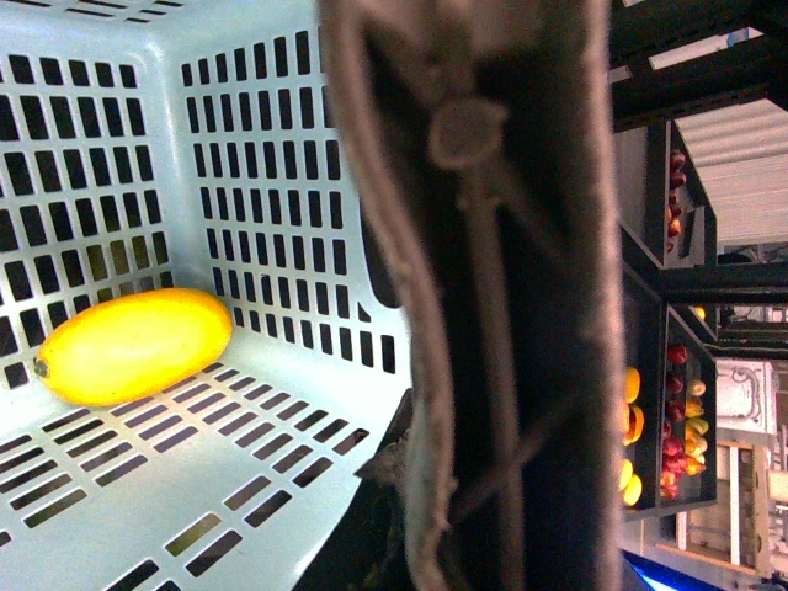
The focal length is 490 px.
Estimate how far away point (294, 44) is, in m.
0.253
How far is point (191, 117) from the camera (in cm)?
29.7
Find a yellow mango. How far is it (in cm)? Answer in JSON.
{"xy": [132, 345], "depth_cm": 26.8}
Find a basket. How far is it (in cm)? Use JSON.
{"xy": [170, 154], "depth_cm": 30.8}
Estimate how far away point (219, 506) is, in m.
0.227
